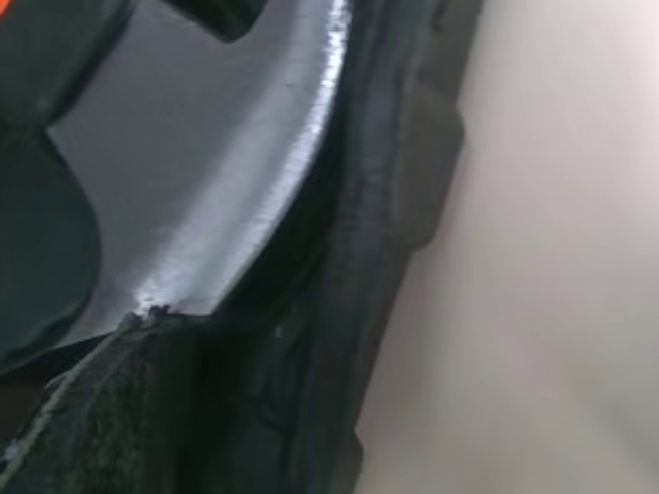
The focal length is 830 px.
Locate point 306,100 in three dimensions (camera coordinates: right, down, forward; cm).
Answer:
(-0.3, -1.7, 9.6)

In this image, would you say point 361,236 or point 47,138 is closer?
point 361,236

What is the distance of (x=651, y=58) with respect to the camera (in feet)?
0.34

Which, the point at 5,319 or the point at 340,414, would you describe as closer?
the point at 340,414

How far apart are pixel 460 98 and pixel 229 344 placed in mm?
46

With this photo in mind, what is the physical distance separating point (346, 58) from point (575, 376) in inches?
1.94

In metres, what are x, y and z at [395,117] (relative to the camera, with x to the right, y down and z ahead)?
(0.007, -0.014, 0.088)

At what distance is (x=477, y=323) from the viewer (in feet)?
0.37

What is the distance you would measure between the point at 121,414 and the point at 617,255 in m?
0.06

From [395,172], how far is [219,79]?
2.7 cm

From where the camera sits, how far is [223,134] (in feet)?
0.33

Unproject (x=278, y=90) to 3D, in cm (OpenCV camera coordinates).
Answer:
(-0.6, -1.8, 9.7)

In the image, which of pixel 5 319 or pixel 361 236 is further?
pixel 5 319

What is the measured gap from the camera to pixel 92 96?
111 mm

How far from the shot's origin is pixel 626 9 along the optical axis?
0.10m

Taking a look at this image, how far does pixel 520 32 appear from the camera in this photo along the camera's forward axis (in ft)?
0.37

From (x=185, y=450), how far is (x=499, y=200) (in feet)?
0.17

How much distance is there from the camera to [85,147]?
11.1 cm

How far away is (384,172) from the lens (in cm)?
8.8

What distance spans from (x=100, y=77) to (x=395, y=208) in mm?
46

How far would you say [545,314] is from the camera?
108mm
